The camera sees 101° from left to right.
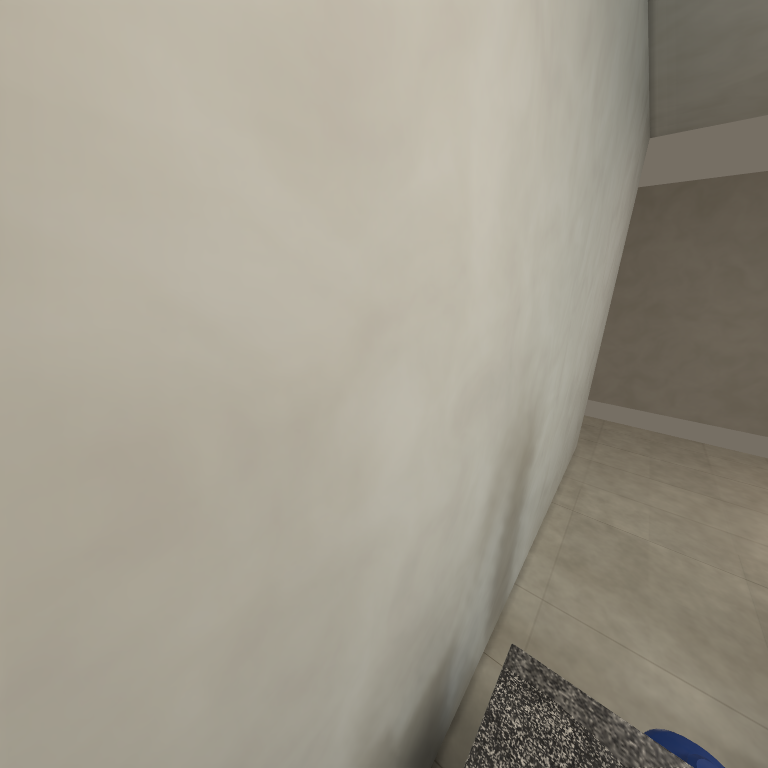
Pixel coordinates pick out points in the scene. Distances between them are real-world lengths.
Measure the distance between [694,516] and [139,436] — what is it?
4531 millimetres

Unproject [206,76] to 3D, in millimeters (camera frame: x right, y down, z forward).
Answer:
(-149, -258, 263)

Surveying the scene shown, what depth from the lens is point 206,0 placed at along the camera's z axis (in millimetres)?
253

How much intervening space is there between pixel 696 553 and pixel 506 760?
293.0 cm

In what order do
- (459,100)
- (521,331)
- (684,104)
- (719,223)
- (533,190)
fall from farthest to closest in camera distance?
(719,223), (684,104), (521,331), (533,190), (459,100)

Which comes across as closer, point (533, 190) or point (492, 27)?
point (492, 27)

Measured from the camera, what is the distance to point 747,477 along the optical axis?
3745 mm

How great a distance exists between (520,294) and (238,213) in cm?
94.8

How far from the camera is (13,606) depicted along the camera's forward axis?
240 mm

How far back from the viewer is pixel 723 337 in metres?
4.764

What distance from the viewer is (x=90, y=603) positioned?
279 millimetres

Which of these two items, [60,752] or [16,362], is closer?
[16,362]

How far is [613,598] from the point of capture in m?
2.303

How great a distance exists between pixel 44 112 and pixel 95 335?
0.143m

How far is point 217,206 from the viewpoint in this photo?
290mm

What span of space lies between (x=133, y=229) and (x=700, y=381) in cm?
713.5

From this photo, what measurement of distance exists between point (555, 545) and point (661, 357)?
4.445 metres

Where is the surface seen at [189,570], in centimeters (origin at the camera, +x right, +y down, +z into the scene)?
(-21.3, 20.5, 34.4)

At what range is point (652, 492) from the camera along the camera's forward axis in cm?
345.9

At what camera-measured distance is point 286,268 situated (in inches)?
14.09

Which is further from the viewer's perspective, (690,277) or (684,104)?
(690,277)

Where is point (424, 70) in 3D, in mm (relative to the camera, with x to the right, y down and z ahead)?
(60, -463, 464)

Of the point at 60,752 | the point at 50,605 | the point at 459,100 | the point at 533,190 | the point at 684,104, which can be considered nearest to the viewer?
the point at 50,605
